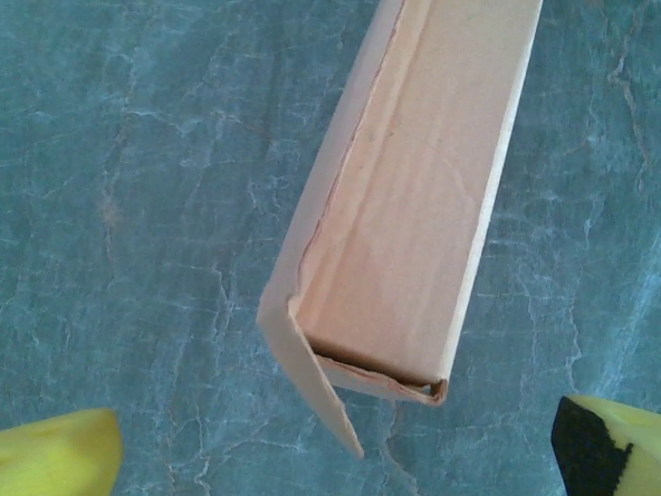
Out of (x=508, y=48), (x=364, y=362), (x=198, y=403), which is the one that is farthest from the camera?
(x=198, y=403)

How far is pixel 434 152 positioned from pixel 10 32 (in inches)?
12.06

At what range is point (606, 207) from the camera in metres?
0.212

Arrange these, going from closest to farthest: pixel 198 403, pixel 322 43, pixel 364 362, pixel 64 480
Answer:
pixel 64 480 < pixel 364 362 < pixel 198 403 < pixel 322 43

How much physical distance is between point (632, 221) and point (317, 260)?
183 mm

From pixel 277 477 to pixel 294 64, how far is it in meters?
0.219

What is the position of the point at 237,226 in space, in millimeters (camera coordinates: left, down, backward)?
(50, -12, -236)

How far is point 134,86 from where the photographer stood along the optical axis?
0.260m

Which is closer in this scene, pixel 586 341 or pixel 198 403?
pixel 586 341

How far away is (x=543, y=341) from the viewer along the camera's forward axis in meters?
0.206

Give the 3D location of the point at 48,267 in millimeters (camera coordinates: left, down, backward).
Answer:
(161, 11, -248)

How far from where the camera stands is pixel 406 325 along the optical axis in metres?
0.100

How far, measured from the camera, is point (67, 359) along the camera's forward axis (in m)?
0.237

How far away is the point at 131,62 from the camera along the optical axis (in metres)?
0.263

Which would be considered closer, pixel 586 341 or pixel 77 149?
pixel 586 341

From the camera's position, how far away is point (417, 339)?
0.325 ft

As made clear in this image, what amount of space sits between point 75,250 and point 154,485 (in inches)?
5.30

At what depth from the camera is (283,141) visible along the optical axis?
0.241 metres

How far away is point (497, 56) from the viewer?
0.395 ft

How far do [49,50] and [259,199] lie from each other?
0.172 meters

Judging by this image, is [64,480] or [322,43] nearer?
[64,480]

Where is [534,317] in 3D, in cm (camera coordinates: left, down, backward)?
(-9.7, 3.3, -20.8)

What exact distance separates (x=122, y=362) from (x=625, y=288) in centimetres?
25.5
